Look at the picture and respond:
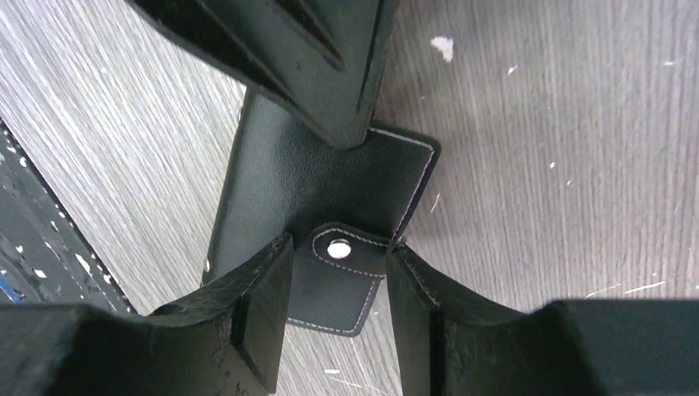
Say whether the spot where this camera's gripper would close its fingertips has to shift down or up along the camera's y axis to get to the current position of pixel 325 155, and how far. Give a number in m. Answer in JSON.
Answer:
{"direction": "up", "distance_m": 0.036}

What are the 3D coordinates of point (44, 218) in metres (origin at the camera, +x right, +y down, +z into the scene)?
(-0.153, 0.008, 0.179)

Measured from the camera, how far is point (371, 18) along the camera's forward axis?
0.291 ft

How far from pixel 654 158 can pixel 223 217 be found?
181 mm

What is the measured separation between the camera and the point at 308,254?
0.149 m

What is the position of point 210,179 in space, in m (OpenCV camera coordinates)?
(-0.062, -0.011, 0.163)

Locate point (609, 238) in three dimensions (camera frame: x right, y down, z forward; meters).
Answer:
(0.122, 0.017, 0.163)

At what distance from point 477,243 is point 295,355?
123 mm

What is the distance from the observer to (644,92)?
5.30 inches

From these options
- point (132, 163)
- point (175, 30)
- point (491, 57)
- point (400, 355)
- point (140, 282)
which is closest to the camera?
point (175, 30)

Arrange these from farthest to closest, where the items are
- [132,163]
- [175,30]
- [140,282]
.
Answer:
[140,282] → [132,163] → [175,30]

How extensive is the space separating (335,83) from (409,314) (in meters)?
0.068

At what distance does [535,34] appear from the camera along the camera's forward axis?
12.9cm

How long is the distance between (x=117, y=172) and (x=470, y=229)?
16.7cm

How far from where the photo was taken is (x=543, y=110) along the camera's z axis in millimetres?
140

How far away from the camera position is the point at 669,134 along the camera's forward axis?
0.141 metres

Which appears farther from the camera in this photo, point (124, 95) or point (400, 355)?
point (124, 95)

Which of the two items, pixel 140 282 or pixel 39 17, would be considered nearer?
pixel 39 17

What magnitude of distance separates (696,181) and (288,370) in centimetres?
22.4

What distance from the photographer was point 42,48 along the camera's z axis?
0.143 metres

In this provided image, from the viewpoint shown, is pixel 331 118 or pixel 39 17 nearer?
pixel 331 118

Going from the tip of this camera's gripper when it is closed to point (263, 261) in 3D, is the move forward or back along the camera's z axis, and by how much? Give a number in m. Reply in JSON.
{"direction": "back", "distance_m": 0.036}

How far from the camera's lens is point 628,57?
0.426 ft

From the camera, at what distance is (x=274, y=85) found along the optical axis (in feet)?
0.344

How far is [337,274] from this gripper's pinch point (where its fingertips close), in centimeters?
1.3

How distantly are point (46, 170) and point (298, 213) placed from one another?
5.00 inches

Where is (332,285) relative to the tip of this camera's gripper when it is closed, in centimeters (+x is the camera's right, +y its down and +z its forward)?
(-0.3, 1.8, 0.6)
